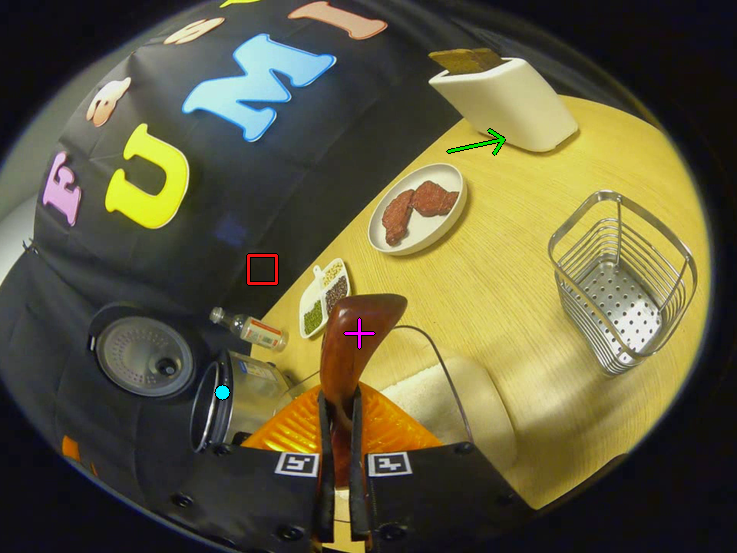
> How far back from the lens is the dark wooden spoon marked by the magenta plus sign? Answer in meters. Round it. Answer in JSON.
{"result_m": 0.09}
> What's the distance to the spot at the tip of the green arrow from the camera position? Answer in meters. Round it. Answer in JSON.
{"result_m": 0.29}
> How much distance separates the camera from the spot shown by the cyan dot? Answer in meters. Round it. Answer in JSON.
{"result_m": 0.25}
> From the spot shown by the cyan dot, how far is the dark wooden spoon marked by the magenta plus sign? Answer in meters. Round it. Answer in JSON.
{"result_m": 0.28}
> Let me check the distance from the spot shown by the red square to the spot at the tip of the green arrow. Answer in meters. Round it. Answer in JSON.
{"result_m": 0.72}
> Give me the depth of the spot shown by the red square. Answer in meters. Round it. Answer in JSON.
{"result_m": 0.71}
